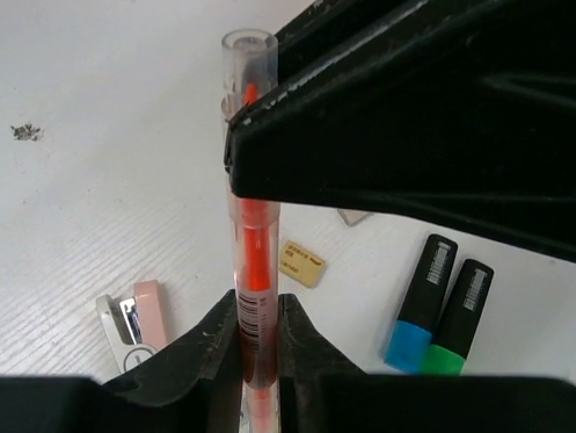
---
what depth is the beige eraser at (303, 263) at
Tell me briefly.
Depth: 32.6cm.
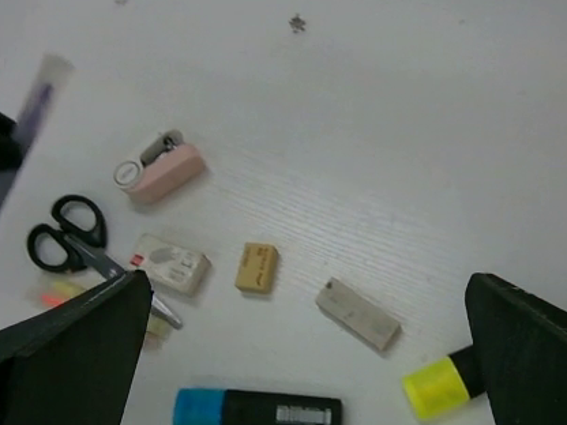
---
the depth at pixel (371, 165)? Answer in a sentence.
It's about 39.2cm away.
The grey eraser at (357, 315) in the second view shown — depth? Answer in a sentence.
That's 33.6cm.
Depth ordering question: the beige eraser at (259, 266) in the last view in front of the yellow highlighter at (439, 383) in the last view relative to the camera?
Nope
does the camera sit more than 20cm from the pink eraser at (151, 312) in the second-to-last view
Yep
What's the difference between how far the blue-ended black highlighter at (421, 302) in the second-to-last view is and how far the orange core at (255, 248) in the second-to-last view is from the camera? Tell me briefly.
Roughly 22.9cm farther from the camera.
